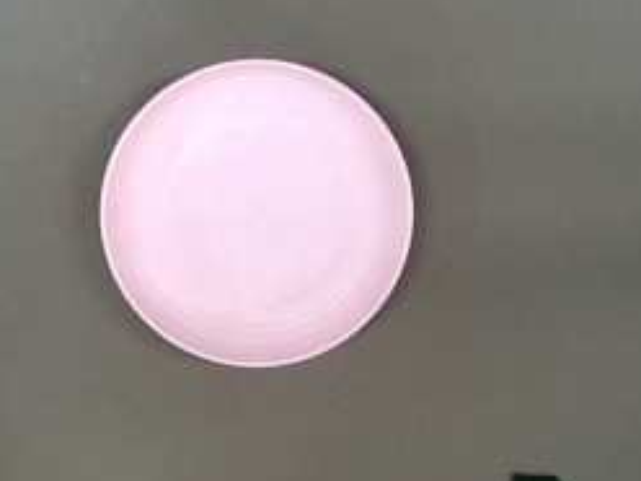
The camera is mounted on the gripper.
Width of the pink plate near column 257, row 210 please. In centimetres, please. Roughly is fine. Approx. 20 centimetres.
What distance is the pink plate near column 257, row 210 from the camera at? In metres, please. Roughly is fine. Approx. 0.66 metres.
